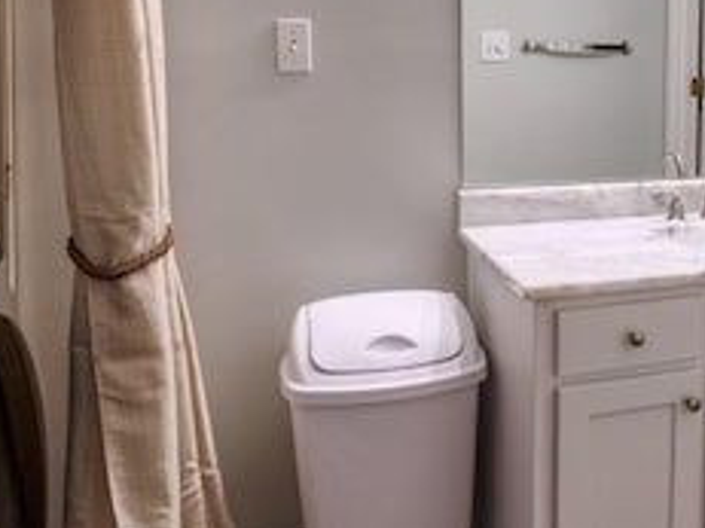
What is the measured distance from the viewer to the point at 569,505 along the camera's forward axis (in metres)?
1.66

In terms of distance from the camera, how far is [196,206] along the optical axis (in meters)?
2.05

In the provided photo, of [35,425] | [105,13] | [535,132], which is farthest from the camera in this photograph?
[535,132]

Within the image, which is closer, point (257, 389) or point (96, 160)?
point (96, 160)

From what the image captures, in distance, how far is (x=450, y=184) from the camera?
6.84 feet

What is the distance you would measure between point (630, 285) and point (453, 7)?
2.71 ft

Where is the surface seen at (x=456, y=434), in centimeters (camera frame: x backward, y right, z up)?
(-186, 23, -35)

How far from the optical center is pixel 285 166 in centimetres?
204

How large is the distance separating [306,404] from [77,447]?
1.26 ft

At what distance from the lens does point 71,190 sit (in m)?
1.55

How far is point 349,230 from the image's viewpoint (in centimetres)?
209

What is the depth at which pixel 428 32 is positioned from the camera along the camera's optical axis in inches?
79.0

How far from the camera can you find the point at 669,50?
6.86ft

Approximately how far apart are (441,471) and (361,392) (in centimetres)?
26

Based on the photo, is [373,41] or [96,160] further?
[373,41]

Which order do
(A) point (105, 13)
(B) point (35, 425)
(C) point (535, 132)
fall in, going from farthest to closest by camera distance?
(C) point (535, 132) → (B) point (35, 425) → (A) point (105, 13)

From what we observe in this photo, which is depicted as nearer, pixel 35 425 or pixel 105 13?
pixel 105 13

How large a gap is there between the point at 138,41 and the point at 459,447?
1.00 meters

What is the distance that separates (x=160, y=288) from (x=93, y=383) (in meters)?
0.20

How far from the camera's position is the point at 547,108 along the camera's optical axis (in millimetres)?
2080

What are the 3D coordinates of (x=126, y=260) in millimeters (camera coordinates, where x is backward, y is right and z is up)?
(-1569, -342, 14)

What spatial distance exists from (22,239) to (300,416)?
65 centimetres

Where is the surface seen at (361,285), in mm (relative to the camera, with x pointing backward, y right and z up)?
(-2122, 38, -45)
